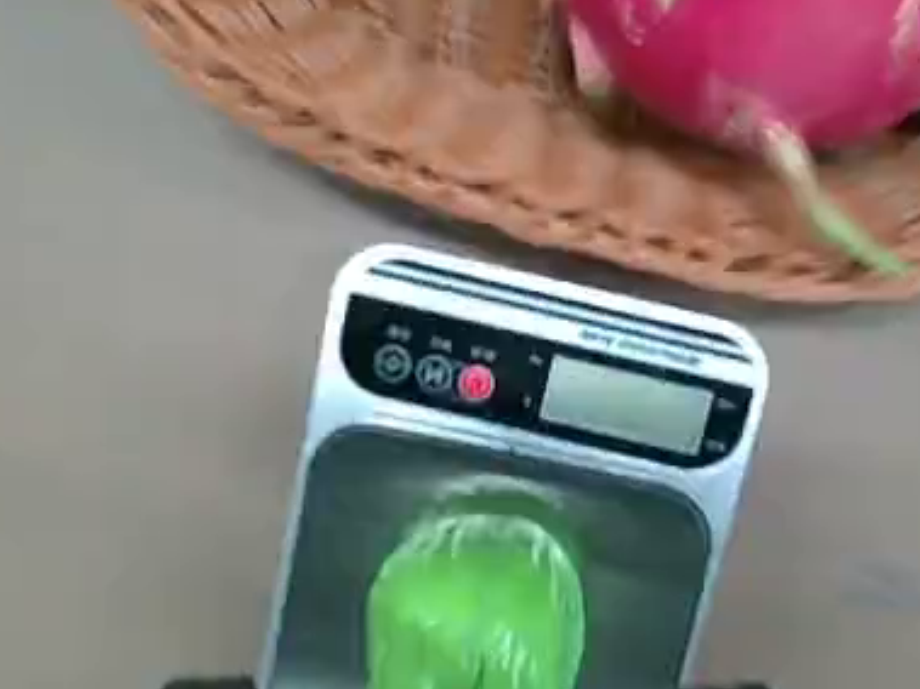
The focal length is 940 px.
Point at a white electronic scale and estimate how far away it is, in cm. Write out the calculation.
Pixel: (316, 653)
Edge pixels: (295, 511), (706, 606)
Size in pixels = sqrt((706 - 295)^2 + (606 - 511)^2) = 422 px
Real size ≈ 14.3 cm
Distance from the camera = focal length * real size / size in pixels = 940 * 14.3 / 422 = 31.9 cm
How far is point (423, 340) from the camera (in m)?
0.315
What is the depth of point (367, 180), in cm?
26.6
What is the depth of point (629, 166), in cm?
28.7
